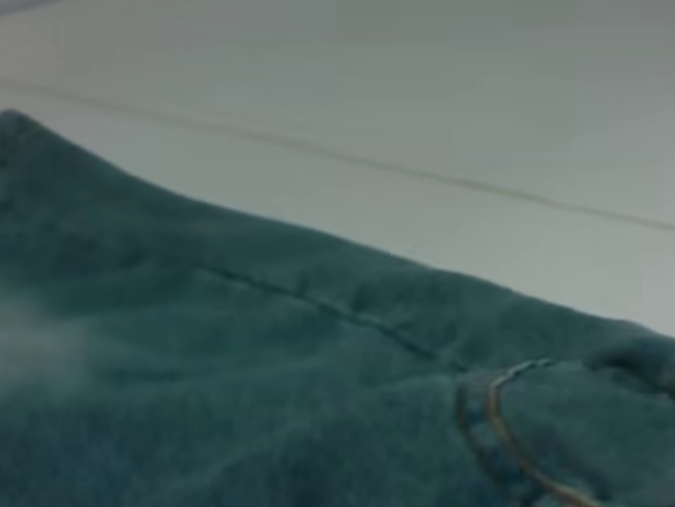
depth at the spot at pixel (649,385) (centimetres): 28
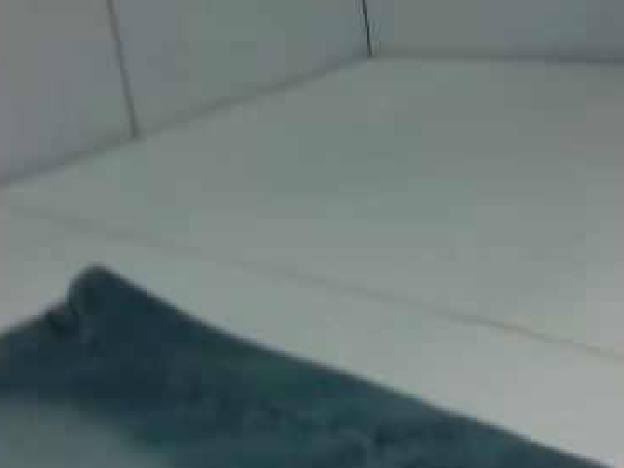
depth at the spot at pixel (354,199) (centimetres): 83
